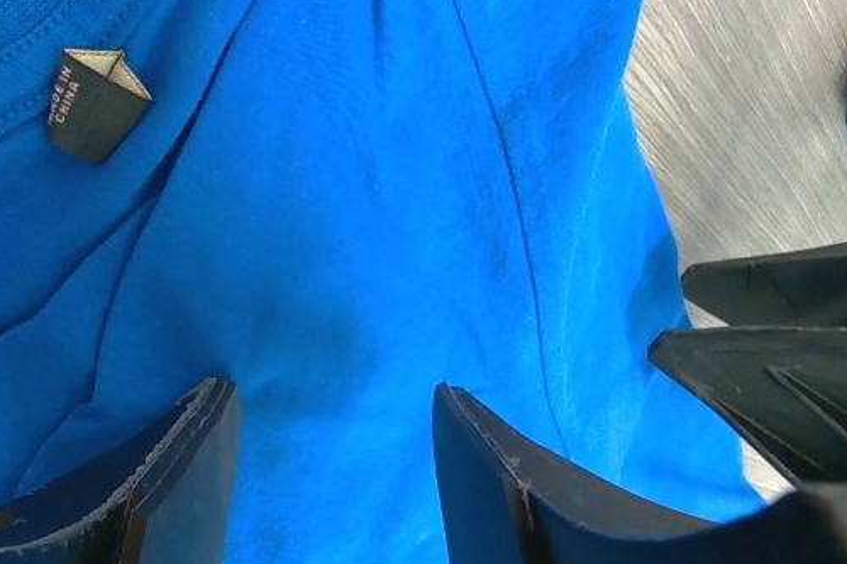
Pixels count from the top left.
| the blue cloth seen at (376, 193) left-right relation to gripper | right |
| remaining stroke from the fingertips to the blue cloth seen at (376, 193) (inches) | 2 |
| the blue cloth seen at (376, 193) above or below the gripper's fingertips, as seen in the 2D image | above |
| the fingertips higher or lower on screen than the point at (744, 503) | higher |
